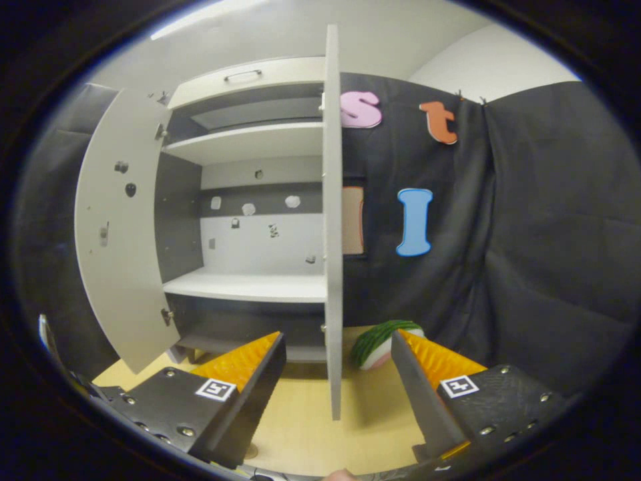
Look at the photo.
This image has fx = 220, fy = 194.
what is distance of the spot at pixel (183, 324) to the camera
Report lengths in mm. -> approximately 571mm
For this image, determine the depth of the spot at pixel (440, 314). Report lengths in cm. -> approximately 90cm
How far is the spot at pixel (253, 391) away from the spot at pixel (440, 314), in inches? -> approximately 43in
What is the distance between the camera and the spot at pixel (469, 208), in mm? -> approximately 781mm
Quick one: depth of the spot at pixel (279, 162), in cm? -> approximately 69cm
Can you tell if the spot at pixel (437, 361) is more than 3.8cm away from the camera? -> yep
